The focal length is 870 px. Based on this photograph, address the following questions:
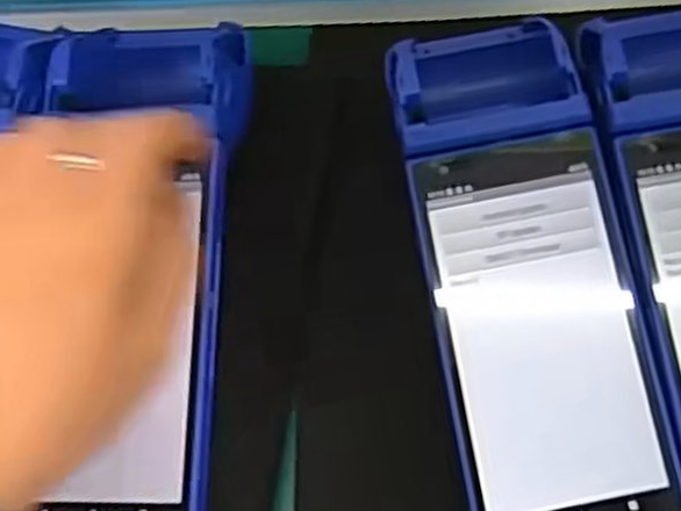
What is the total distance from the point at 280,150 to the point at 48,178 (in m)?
0.159

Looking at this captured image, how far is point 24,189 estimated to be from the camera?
0.891 ft

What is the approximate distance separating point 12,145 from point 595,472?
0.234 meters

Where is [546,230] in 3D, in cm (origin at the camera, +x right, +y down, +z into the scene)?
(8.3, -1.0, 34.4)

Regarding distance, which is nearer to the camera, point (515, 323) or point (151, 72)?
point (515, 323)

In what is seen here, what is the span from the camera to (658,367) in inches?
12.90

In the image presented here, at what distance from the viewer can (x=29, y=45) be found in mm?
390

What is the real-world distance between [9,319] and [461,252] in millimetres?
168

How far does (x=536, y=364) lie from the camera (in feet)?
1.106

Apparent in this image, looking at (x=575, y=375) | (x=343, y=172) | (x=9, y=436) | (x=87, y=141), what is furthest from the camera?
(x=343, y=172)

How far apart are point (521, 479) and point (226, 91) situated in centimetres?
19.8

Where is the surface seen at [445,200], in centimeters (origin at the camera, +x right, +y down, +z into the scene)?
(4.3, -2.2, 35.0)

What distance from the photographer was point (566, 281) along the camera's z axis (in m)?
0.340

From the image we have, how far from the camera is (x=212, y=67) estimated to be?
37.0 centimetres

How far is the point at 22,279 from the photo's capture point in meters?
0.257

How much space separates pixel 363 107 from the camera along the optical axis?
407 millimetres

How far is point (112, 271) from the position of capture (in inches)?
10.45

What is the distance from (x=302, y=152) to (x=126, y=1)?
0.161 metres

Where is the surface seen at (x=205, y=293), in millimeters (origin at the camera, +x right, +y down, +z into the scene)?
(-53, 14, 358)

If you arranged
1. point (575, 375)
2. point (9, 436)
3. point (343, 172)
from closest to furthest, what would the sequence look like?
point (9, 436) → point (575, 375) → point (343, 172)

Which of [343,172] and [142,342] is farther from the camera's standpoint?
[343,172]

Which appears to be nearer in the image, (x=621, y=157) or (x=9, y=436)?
(x=9, y=436)

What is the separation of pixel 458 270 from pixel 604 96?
0.094 metres
